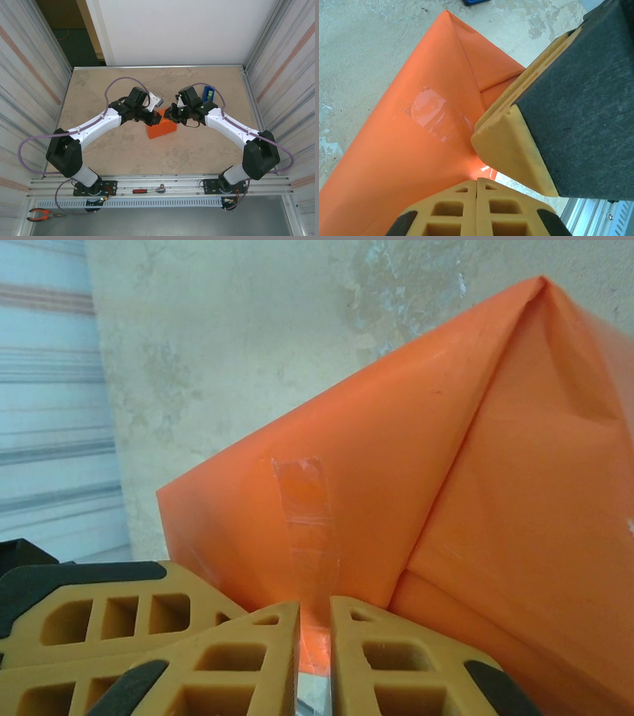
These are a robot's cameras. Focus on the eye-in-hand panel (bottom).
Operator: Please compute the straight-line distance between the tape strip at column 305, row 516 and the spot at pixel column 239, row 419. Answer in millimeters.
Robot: 290 mm
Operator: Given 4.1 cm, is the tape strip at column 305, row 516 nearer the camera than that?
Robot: no
